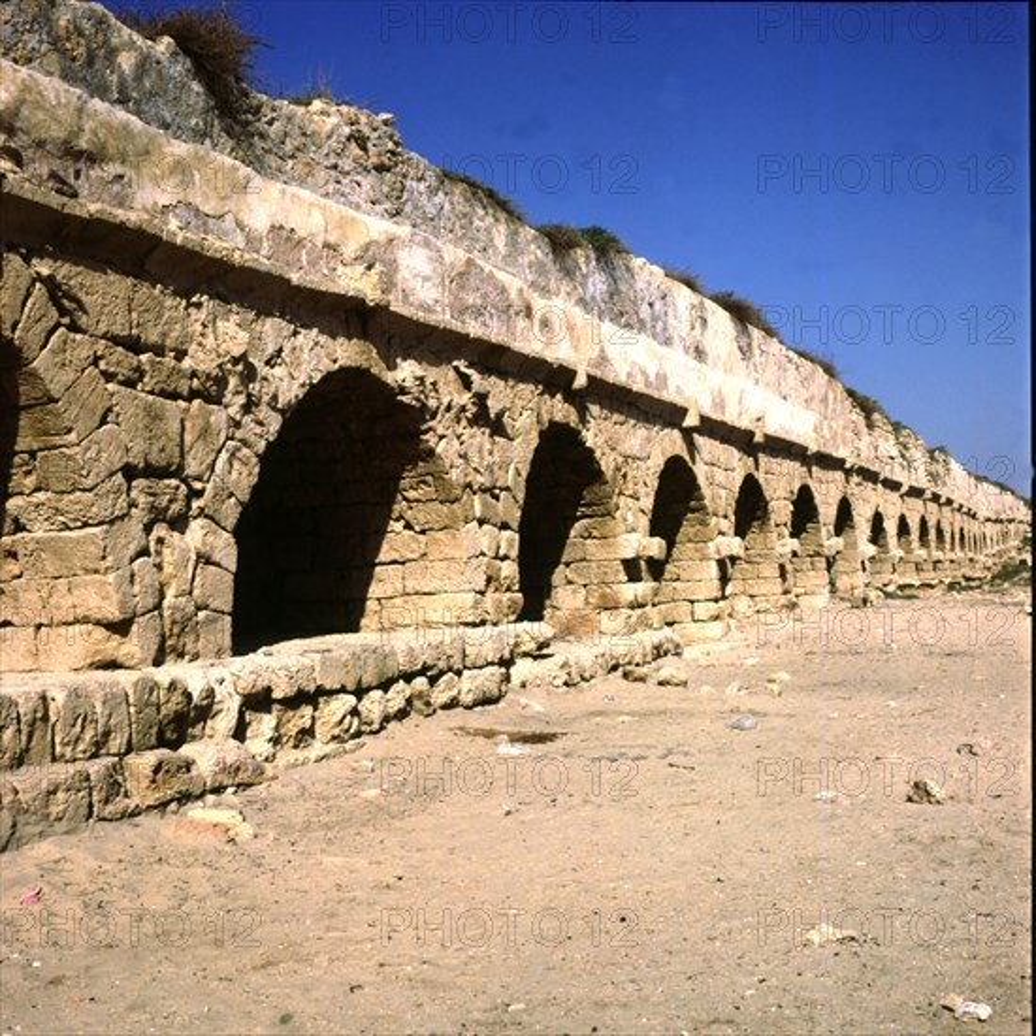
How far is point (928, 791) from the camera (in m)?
5.148
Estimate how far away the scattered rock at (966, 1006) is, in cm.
294.5
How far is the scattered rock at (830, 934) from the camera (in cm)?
353.7
